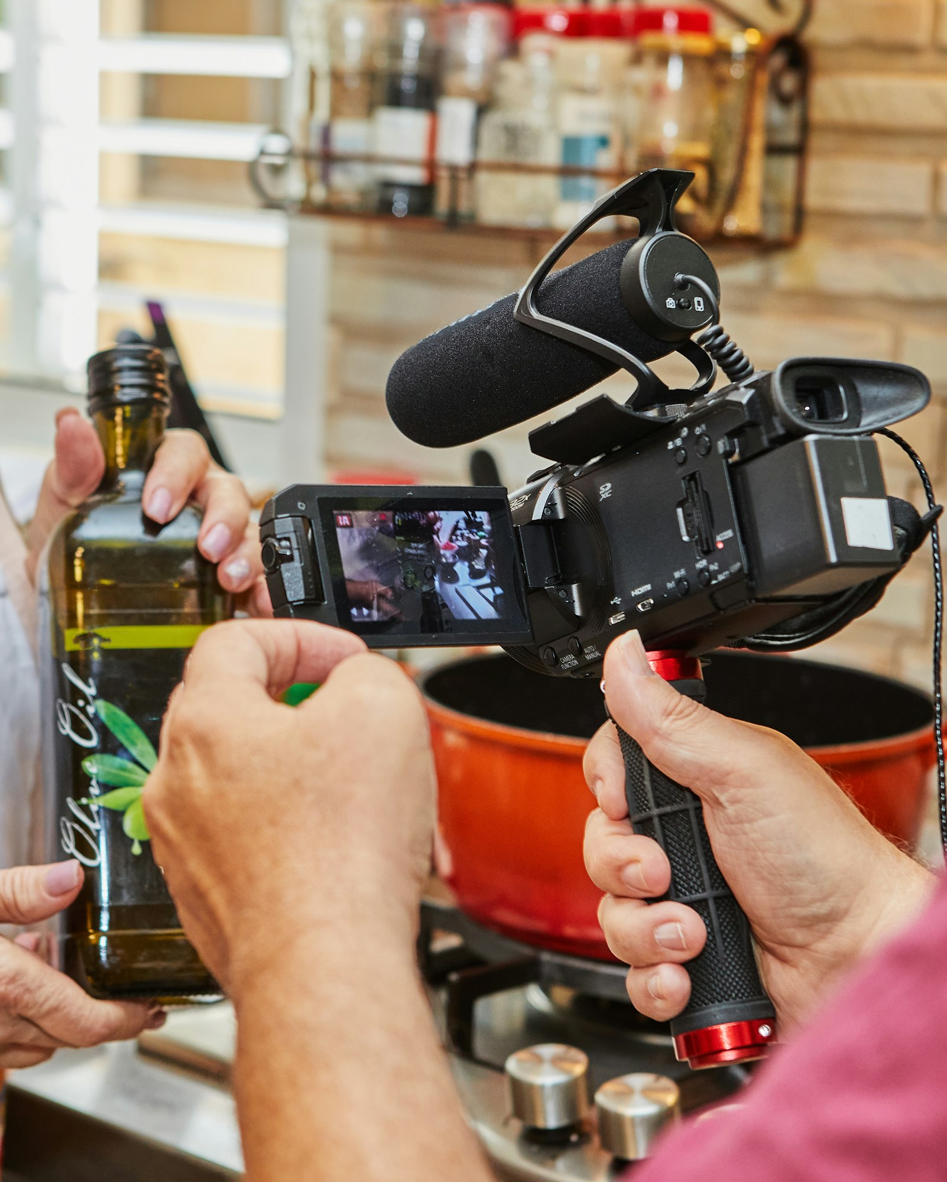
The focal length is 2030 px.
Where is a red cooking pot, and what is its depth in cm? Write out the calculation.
Location: (553, 801)
Opposite edges: (440, 808), (929, 716)
Size in the image = √((929 - 440)² + (808 - 716)²) = 498 px
True size ≈ 23.8 cm
Distance from the camera = focal length · true size / size in the image = 2030 · 23.8 / 498 = 97.0 cm
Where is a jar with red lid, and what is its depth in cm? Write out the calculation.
Location: (675, 98)
Opposite edges: (668, 8), (684, 221)
Size in the image = √((684 - 668)² + (221 - 8)²) = 214 px
True size ≈ 13.3 cm
Distance from the camera = focal length · true size / size in the image = 2030 · 13.3 / 214 = 126.2 cm
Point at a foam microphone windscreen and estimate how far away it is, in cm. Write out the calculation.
Location: (513, 358)
Opposite edges: (395, 419), (622, 301)
Size in the image = √((622 - 395)² + (419 - 301)²) = 256 px
True size ≈ 9.2 cm
Distance from the camera = focal length · true size / size in the image = 2030 · 9.2 / 256 = 73.0 cm
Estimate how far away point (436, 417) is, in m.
0.749
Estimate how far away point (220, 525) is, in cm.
83.5
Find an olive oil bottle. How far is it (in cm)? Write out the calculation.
Location: (120, 690)
Opposite edges: (116, 993), (125, 345)
Size in the image = √((125 - 116)² + (993 - 345)²) = 648 px
True size ≈ 26.1 cm
Distance from the camera = focal length · true size / size in the image = 2030 · 26.1 / 648 = 81.8 cm
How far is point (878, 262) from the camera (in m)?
1.297
